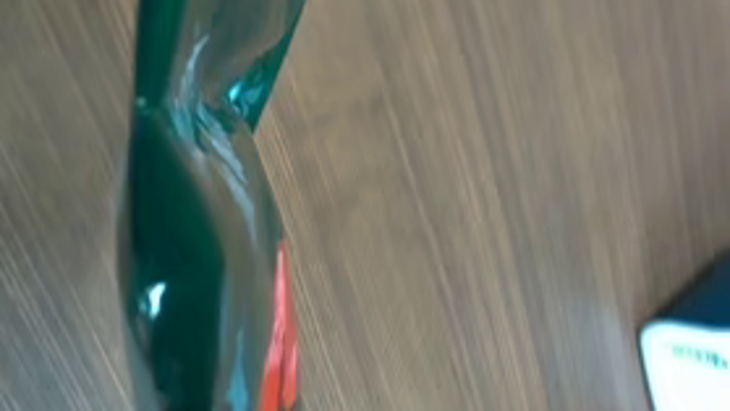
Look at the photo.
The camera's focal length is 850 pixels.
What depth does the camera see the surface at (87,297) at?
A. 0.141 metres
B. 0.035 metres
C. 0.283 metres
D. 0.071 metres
C
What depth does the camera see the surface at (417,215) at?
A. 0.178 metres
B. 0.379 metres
B
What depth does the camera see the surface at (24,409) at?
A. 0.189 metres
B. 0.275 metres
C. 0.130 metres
B
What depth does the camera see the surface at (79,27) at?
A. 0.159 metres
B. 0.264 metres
B
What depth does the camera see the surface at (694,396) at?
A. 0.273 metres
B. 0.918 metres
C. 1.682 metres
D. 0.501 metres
D
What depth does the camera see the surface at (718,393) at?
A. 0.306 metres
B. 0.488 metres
B
